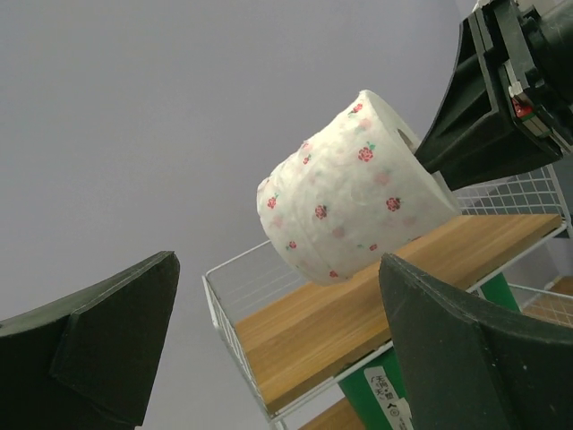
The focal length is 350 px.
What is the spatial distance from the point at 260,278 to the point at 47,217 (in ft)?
1.232

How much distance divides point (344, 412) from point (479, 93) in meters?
0.387

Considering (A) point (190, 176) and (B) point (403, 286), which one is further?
(A) point (190, 176)

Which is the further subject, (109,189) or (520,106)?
(109,189)

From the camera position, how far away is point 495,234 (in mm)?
321

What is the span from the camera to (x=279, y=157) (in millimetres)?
680

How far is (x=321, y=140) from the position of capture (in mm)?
248

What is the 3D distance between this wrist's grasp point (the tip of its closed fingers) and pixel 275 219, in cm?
11.4

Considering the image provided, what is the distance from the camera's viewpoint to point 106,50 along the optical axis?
0.578m

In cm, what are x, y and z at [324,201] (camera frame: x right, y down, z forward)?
(2.4, -1.2, 23.7)

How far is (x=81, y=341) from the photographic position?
0.267ft

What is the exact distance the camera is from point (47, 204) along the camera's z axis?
0.567 m

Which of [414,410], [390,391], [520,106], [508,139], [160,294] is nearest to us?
[414,410]

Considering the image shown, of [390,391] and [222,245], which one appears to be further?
[222,245]

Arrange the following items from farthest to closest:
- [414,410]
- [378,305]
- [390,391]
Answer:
[390,391]
[378,305]
[414,410]

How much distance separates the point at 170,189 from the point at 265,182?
1.276ft

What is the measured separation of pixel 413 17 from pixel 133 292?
0.868 m

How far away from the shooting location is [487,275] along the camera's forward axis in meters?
0.280

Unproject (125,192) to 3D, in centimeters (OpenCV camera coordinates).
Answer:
(-28.1, -4.7, 60.2)

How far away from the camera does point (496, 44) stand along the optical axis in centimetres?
22.8

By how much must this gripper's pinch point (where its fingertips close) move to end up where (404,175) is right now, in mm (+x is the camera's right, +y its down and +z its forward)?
(77, -46, 65)

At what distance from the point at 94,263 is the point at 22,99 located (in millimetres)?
281

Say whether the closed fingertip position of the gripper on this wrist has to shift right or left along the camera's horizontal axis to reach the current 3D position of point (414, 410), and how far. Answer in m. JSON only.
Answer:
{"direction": "right", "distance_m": 0.045}

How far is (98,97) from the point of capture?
58.1 centimetres

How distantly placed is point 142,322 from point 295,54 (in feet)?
2.208

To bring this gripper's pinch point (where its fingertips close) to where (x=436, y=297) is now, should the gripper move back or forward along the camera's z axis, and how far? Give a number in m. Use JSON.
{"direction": "back", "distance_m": 0.056}

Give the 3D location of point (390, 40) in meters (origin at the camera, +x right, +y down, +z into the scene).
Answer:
(0.220, -0.384, 0.749)
